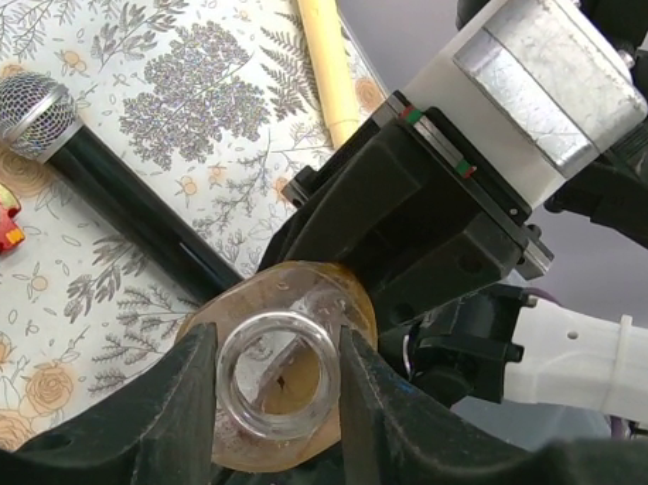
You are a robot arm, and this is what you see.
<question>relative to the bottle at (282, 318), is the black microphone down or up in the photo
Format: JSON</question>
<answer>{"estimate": "up"}</answer>
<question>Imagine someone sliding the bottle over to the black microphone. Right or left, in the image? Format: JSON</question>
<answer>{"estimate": "left"}</answer>
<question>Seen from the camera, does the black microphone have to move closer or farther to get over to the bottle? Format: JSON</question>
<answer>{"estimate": "closer"}</answer>
